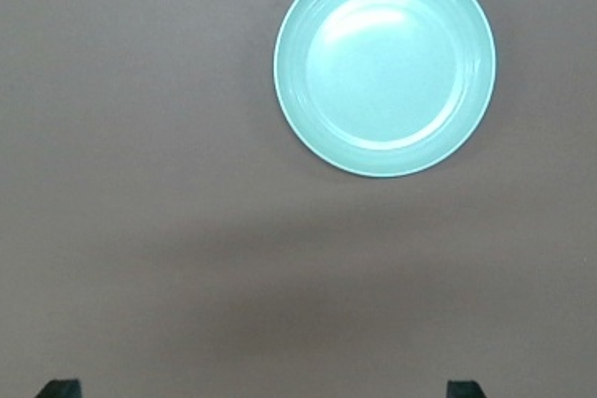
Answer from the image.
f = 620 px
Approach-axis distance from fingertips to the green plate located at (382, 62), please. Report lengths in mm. Close to 416 mm.
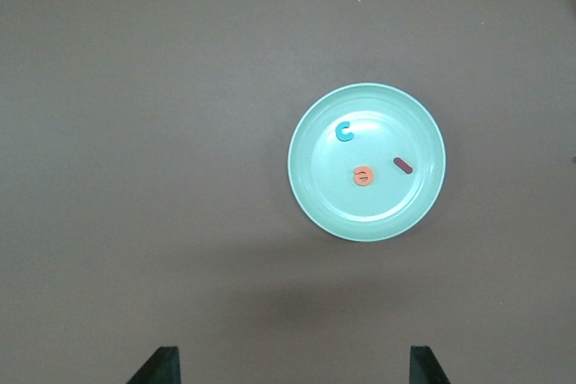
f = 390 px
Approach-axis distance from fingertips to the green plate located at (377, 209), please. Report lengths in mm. Close to 351 mm.
